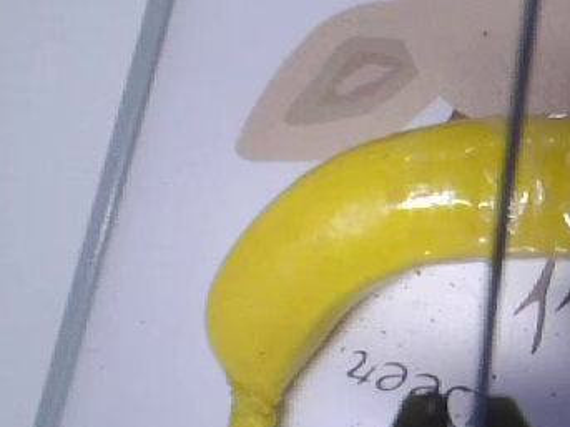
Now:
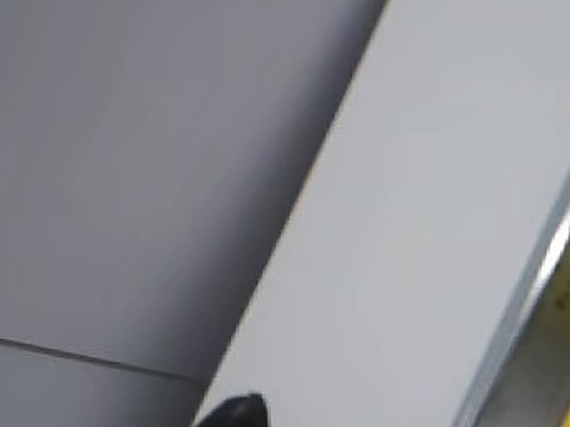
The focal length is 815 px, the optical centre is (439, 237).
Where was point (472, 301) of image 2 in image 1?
[72, 102]
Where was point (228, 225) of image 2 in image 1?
out of view
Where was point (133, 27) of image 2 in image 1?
out of view
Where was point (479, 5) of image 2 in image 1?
out of view
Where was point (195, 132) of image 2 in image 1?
out of view
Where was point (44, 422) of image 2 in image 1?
out of view
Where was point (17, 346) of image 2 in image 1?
out of view
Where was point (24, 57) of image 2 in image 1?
out of view
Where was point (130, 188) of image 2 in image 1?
out of view
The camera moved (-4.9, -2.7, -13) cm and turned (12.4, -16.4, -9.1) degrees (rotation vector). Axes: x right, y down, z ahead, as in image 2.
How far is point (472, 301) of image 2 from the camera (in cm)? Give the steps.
In image 1: (72, 102)
Lens distortion: small
Without the rotation = (72, 102) rotated by (-12.4, 16.4, 9.1) degrees = (340, 250)
Disparity in x = 340 - 472 = -132 px
Pixels from centre = 340 - 439 = -99 px
Depth = (focal length * move right - pixels from centre * move ahead) / disparity = (815 * (-4.9) - (-99) * (-13)) / (-132) = (-3993.5 - 1287) / (-132) = -5280.5 / (-132) = 40.0 cm
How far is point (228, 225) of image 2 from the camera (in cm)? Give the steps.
In image 1: out of view, so can't triangulate
Depth: about 48.7 cm
